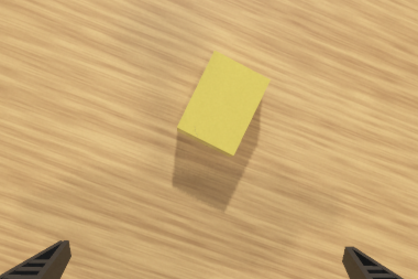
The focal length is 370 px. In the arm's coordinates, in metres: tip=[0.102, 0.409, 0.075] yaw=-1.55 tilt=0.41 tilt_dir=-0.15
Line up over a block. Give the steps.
Block: pixel (222, 104)
Spot straight below the gripper: (199, 225)
Gap right in the picture ≈ 0.009 m
Gap up in the picture ≈ 0.067 m
Picture right, in the arm's axes = (cos(yaw), sin(yaw)) = (cos(-1.55), sin(-1.55)) = (0.021, -1.000)
Picture up, in the arm's axes = (-sin(yaw), cos(yaw)) = (1.000, 0.021)
Move = gap right × picture right + gap up × picture up = 0.009 × (0.021, -1.000) + 0.067 × (1.000, 0.021) = (0.067, -0.008) m
New position = tip + move = (0.102, 0.409) + (0.067, -0.008) = (0.169, 0.401) m
Length of the move = √(0.067² + (-0.008)²) = 0.067 m
Lined up to begin with (within 0.02 m)? 0.067 ≥ 0.02, so no
